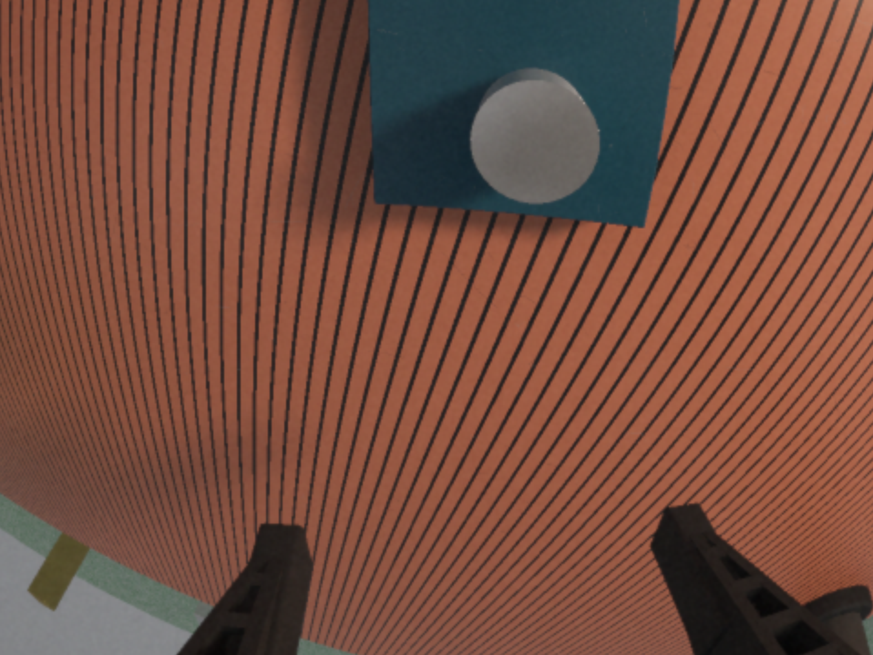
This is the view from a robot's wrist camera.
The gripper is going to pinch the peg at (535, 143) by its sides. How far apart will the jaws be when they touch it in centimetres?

3

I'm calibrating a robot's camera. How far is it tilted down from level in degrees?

53

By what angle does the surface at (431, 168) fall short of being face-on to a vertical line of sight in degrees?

0

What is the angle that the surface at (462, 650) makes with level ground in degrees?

0

